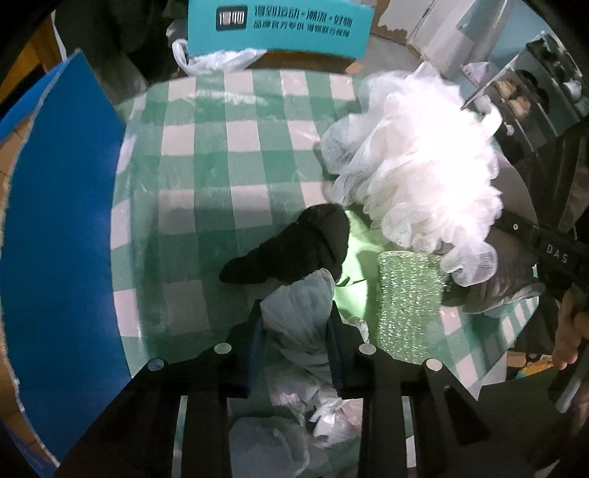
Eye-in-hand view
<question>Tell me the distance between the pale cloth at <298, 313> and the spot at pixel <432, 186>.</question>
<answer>0.102 meters</answer>
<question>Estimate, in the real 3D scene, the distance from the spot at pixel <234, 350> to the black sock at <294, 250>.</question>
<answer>0.075 meters</answer>
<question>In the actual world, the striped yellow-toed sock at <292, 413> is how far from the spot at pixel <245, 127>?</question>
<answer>This photo doesn't show any striped yellow-toed sock.</answer>
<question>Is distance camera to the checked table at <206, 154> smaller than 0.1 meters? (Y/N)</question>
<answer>N</answer>
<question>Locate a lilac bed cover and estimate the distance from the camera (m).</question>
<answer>I can't find the lilac bed cover in this picture.</answer>
